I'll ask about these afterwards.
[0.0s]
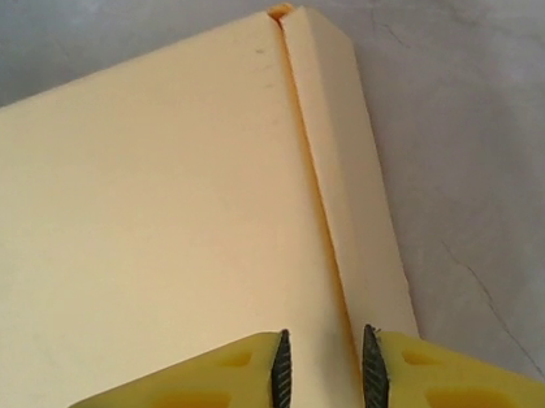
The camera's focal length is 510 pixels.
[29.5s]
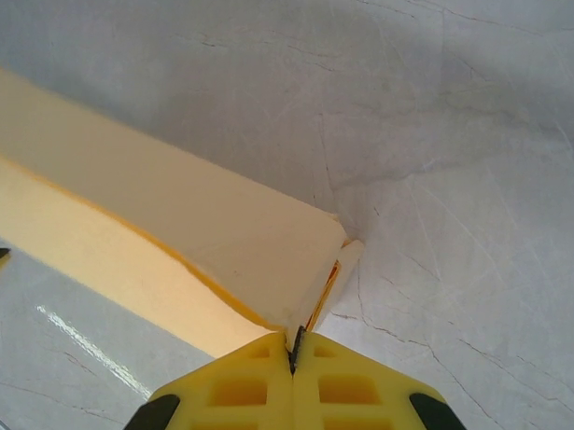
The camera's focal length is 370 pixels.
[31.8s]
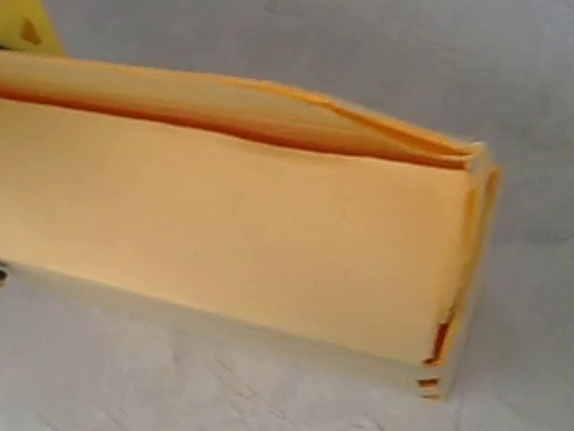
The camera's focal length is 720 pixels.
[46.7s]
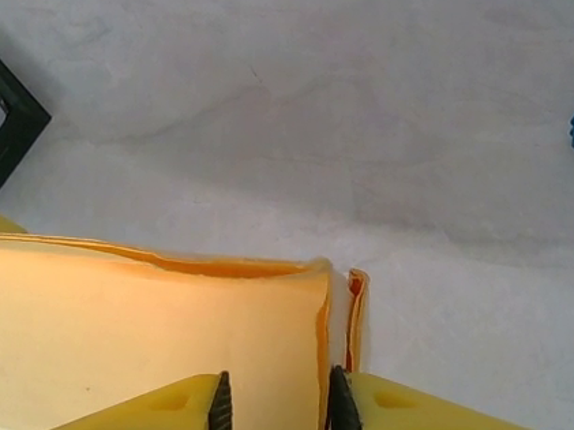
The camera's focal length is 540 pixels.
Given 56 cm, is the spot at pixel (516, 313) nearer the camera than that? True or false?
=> True.
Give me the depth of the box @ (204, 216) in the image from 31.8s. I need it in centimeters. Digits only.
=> 14.5
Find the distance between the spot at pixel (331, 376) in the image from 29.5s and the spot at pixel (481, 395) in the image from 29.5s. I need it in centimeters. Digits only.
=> 16.1
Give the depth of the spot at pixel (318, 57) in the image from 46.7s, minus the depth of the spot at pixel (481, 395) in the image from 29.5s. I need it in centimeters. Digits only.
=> 22.7
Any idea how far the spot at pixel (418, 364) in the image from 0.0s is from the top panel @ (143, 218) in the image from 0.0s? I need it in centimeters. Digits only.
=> 6.9
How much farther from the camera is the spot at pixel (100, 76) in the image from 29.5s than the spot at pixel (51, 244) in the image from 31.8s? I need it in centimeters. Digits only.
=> 8.2
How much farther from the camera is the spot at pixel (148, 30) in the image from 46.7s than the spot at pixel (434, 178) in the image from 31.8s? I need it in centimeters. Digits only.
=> 37.3
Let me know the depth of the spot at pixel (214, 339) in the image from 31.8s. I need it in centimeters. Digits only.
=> 25.0
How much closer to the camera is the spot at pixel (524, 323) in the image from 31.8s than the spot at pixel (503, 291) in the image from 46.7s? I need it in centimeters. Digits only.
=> 8.5
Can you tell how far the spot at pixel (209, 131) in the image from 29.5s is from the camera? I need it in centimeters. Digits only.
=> 21.8
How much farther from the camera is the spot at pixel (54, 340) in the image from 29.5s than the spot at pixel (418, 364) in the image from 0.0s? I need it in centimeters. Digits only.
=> 19.2
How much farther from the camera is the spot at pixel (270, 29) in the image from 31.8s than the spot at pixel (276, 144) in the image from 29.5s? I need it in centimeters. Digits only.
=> 7.7
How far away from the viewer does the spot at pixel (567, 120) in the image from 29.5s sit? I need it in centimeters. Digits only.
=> 16.6
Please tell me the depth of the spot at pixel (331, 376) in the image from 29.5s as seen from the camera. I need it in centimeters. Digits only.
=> 7.0
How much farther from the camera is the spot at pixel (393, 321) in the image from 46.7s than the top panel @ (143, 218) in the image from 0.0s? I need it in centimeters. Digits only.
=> 22.2
